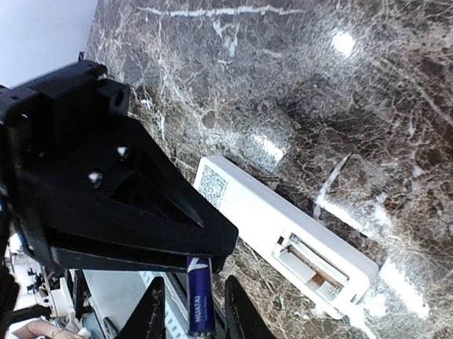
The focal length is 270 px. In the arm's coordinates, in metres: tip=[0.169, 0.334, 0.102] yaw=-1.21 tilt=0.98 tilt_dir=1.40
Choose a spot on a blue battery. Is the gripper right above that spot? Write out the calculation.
Blue battery: at (202, 309)
Where the gripper would land: (194, 287)
Offset right in the picture: about 0.009 m
Offset up in the picture: about -0.005 m
Picture right, in the arm's axes = (cos(yaw), sin(yaw)) = (cos(-1.21), sin(-1.21)) = (0.353, -0.936)
Picture up, in the arm's axes = (-sin(yaw), cos(yaw)) = (0.936, 0.353)
Move = offset right * picture right + offset up * picture up = 0.009 * (0.353, -0.936) + (-0.005) * (0.936, 0.353) = (-0.002, -0.010) m
New position = tip + move = (0.169, 0.334) + (-0.002, -0.010) = (0.167, 0.324) m
Length of the move = sqrt((-0.002)^2 + (-0.010)^2) = 0.010 m
Lined up (within 0.02 m)? 0.010 < 0.02, so yes
